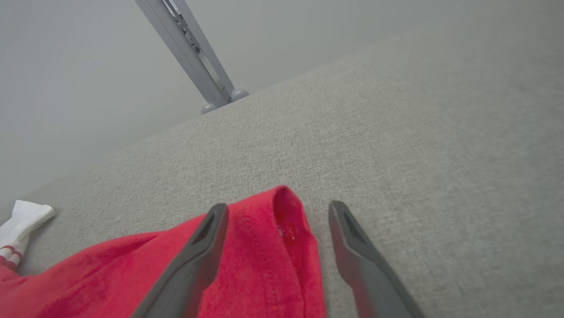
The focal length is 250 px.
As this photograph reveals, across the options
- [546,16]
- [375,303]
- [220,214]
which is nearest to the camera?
[375,303]

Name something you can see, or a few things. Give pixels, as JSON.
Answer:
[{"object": "hem", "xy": [286, 213]}]

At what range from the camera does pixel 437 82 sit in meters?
0.164

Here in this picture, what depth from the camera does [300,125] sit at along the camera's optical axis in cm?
18.3

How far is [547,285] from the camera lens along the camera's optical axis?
0.269ft

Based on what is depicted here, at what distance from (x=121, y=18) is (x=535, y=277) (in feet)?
1.774

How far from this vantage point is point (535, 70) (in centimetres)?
14.3

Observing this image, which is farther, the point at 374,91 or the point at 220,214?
the point at 374,91

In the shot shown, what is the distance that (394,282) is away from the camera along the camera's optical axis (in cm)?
6.8

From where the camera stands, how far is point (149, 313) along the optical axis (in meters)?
0.057

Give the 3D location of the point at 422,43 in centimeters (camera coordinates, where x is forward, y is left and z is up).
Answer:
(20.2, -11.1, 9.1)

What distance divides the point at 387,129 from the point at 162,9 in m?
0.420

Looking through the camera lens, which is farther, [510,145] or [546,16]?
[546,16]

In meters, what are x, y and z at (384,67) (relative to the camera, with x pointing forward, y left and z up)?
(0.198, -0.079, 0.071)

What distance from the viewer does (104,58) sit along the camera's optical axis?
0.434 meters

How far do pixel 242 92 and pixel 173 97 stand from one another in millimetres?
141

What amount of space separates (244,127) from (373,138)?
0.107 metres

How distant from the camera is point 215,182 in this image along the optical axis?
174mm
